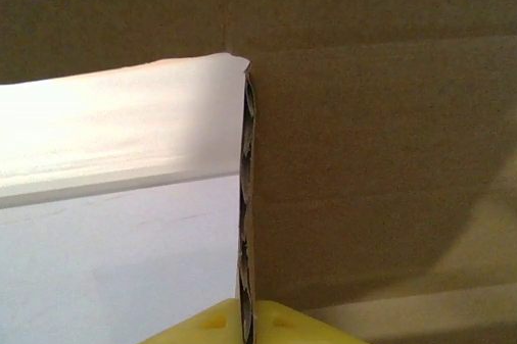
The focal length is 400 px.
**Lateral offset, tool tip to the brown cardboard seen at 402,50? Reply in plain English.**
It comes to 2.8 centimeters to the right.

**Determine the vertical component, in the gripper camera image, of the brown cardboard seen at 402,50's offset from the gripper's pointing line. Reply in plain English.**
Just 6.0 centimeters up.

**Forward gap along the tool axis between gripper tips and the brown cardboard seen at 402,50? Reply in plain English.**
Around 0.9 centimeters forward.

